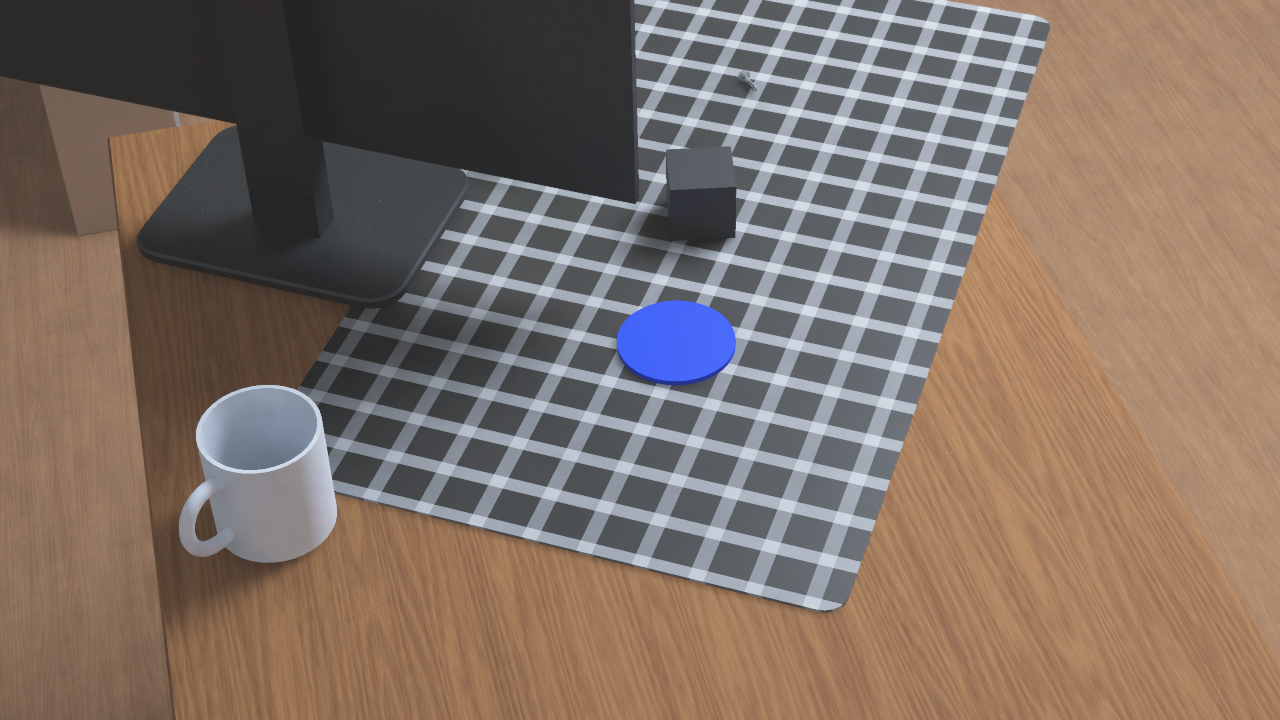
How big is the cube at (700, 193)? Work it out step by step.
Physical size ≈ 6.9 cm
Opposite edges: (699, 148), (703, 239)
Size in pixels = √((703 - 699)² + (239 - 148)²) = 91 px
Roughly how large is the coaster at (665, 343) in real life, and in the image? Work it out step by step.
Physical size ≈ 8.5 cm
Opposite edges: (617, 343), (735, 343)
Size in pixels = 735 - 617 = 118 px
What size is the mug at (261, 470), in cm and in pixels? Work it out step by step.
Physical size ≈ 11.4 cm
Opposite edges: (253, 560), (270, 385)
Size in pixels = √((270 - 253)² + (560 - 385)²) = 176 px
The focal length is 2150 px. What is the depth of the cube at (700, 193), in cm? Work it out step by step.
Depth = focal length · physical size / size in pixels = 2150 · 6.9 / 91 = 163.0 cm
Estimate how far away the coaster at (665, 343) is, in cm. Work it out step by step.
Depth = focal length · physical size / size in pixels = 2150 · 8.5 / 118 = 154.9 cm
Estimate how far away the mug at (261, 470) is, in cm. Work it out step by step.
Depth = focal length · physical size / size in pixels = 2150 · 11.4 / 176 = 139.3 cm
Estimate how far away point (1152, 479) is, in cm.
144.7
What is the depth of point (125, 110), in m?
2.62
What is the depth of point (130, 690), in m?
2.19
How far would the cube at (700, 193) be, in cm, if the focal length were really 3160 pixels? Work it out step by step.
Depth = focal length · physical size / size in pixels = 3160 · 6.9 / 91 = 239.6 cm
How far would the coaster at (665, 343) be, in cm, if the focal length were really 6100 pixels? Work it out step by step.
Depth = focal length · physical size / size in pixels = 6100 · 8.5 / 118 = 439.4 cm
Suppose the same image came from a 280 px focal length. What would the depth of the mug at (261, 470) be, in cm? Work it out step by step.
Depth = focal length · physical size / size in pixels = 280 · 11.4 / 176 = 18.1 cm
